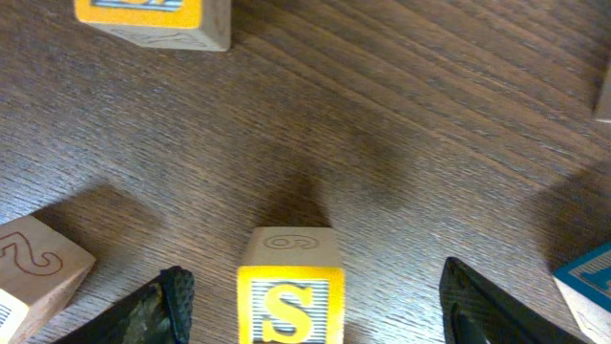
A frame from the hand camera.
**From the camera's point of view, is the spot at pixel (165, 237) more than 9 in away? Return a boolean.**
False

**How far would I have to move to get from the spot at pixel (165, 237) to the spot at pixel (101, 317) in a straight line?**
Somewhere around 5.6 cm.

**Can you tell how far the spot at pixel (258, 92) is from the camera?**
Approximately 10.9 cm.

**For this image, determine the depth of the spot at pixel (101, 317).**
That's 6.4 cm.

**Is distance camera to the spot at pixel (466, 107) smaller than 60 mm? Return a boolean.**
False

